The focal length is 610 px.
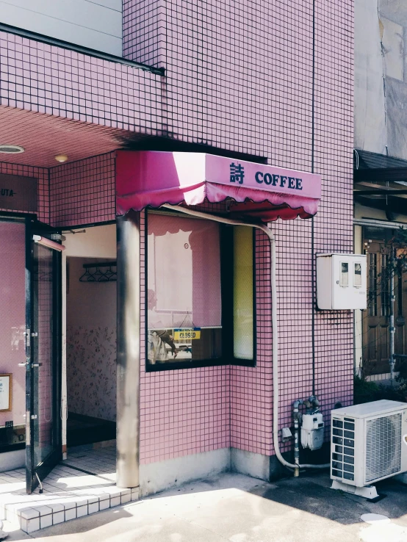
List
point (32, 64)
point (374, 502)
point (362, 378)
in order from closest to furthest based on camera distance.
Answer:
point (32, 64) < point (374, 502) < point (362, 378)

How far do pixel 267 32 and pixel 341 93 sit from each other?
1.43 m

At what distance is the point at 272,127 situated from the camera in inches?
285

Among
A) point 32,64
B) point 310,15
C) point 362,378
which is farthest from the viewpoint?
point 362,378

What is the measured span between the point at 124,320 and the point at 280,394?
2078 mm

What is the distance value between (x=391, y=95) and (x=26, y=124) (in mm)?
7024

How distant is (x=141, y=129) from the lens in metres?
6.01

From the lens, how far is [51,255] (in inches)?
289

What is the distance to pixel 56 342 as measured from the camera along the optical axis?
7.56m

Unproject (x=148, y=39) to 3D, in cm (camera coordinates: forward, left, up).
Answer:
(637, 57, 241)

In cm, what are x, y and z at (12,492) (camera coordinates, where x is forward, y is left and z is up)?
(627, 195, -226)

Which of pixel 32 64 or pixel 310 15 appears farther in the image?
pixel 310 15

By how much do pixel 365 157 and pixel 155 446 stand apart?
5.36 metres

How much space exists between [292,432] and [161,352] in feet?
6.11

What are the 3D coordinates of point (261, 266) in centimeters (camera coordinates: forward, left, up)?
(723, -69, 6)

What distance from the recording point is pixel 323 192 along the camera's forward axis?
7738 mm

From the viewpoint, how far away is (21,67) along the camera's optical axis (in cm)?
512

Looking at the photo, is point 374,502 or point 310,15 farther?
point 310,15

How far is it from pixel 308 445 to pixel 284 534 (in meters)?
1.69

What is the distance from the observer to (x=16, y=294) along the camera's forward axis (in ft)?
24.2

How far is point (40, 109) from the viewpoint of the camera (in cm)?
523

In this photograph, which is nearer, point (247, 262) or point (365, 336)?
point (247, 262)

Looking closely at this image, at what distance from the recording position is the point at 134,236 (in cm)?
644
